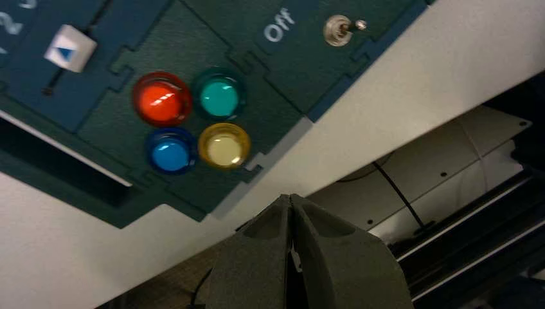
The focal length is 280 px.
### Hey, how wide's the green button?
Around 0.022 meters across.

### From the camera, how far is the green button?
Roughly 0.160 meters from the viewpoint.

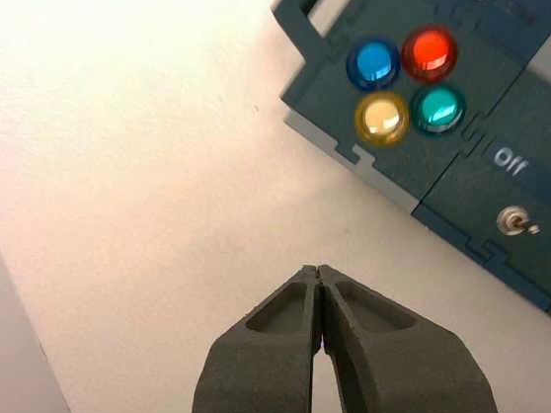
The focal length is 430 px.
### From the camera, how far is the green button seen at (440, 108)?
Roughly 0.244 meters from the viewpoint.

